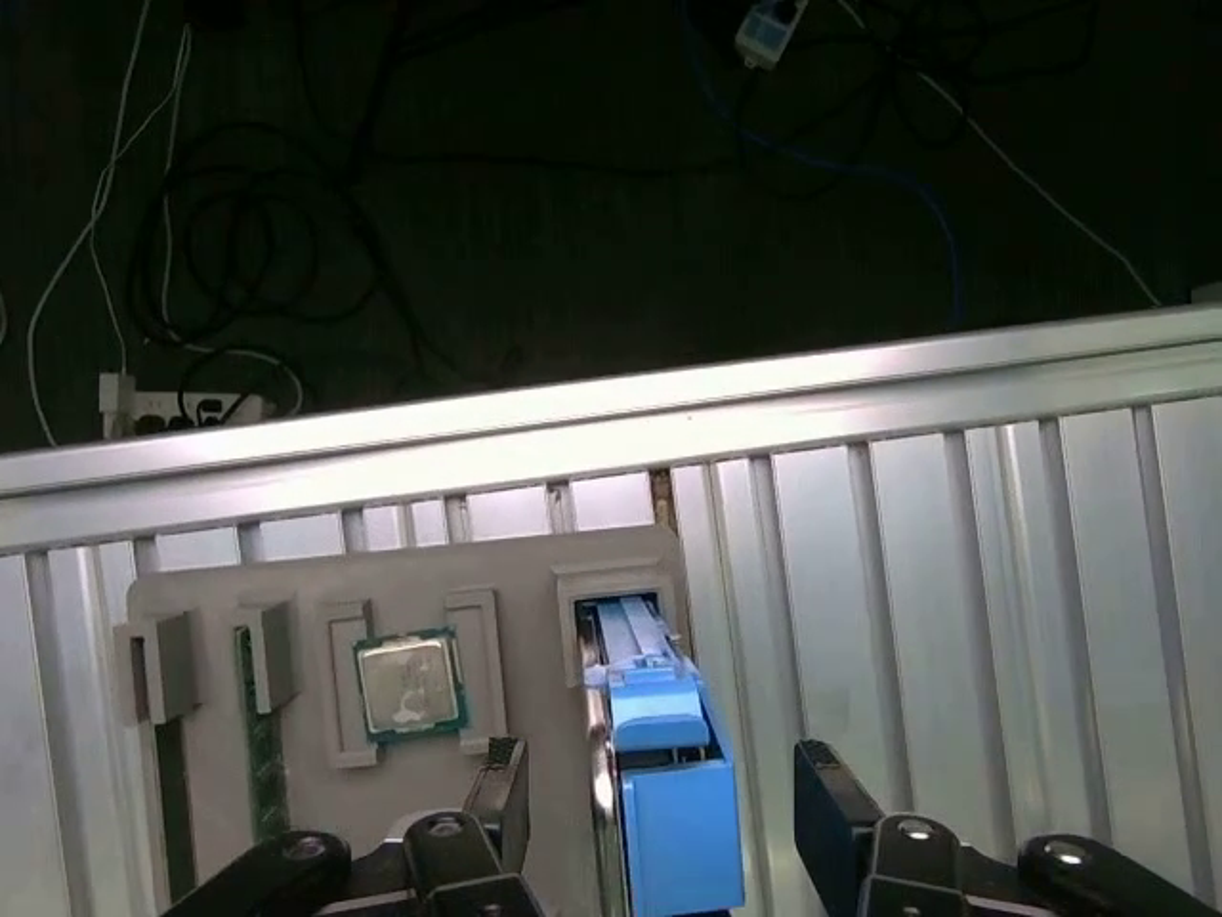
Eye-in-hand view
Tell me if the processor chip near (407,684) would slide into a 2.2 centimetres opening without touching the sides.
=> Nope.
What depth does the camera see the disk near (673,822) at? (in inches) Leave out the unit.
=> 5.3
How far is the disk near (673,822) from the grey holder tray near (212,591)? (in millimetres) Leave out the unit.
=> 215
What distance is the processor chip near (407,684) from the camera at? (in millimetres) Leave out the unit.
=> 271
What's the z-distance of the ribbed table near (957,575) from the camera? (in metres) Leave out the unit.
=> 0.302
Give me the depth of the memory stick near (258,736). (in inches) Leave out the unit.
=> 10.2
